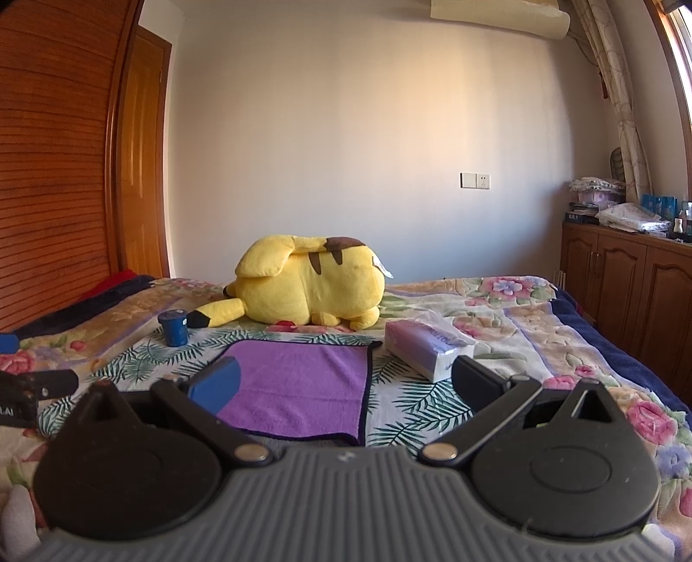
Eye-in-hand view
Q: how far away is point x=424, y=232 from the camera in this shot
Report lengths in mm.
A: 1711 mm
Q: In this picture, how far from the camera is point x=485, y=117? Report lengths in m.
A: 1.500 m
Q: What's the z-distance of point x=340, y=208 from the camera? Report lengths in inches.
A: 68.4 in
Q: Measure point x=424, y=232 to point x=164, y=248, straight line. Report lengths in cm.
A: 161.8 cm
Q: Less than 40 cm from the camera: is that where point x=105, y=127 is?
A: no
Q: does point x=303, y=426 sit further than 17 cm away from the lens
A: yes
